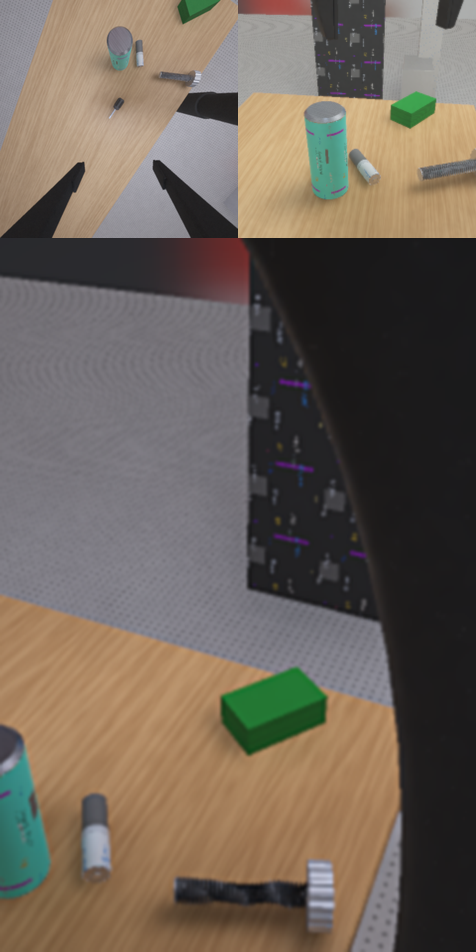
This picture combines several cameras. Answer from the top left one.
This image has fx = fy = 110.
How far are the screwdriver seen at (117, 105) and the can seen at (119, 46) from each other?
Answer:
169 mm
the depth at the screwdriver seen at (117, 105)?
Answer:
347 mm
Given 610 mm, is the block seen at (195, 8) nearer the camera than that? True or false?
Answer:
true
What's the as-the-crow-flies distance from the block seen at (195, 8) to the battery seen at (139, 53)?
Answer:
174 mm
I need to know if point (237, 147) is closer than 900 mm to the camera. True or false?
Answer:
false
